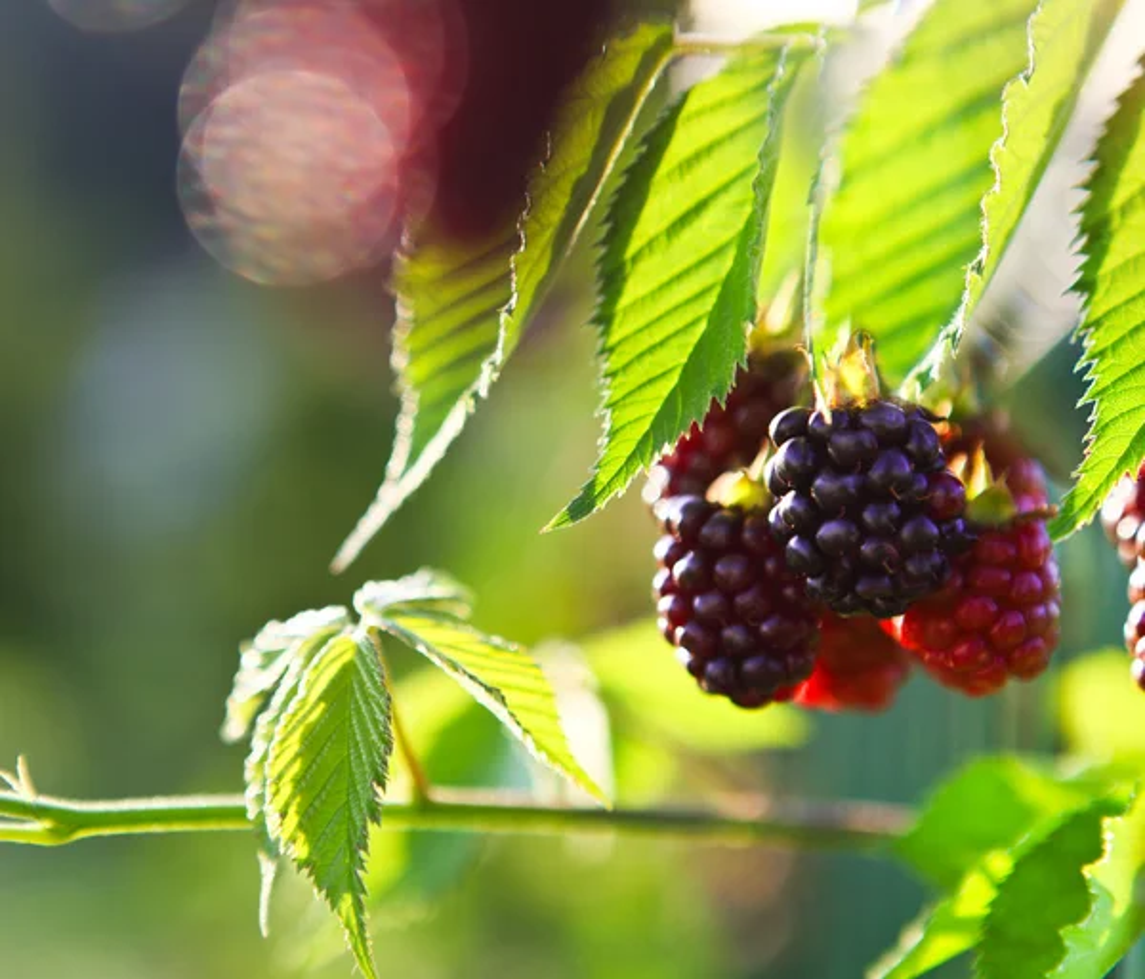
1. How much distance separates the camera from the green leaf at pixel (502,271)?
Approximately 20.7 centimeters.
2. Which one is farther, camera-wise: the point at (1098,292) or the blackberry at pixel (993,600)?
The blackberry at pixel (993,600).
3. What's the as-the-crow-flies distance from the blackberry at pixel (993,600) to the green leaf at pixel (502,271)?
Approximately 6.0 centimeters.
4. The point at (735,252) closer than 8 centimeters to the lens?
No.
